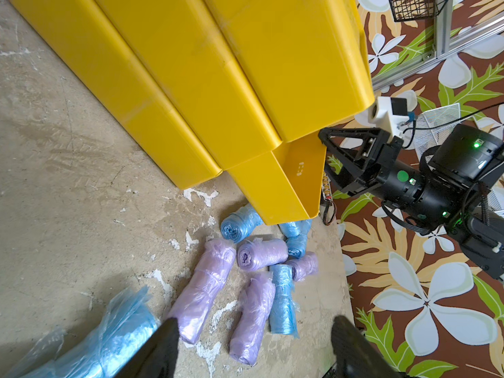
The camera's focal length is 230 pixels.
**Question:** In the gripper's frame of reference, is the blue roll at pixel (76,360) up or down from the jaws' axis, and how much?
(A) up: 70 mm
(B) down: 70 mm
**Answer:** B

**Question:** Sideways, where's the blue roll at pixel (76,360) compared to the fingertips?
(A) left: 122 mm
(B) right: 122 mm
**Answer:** A

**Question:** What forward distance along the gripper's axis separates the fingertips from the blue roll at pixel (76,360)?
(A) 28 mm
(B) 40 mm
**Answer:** A

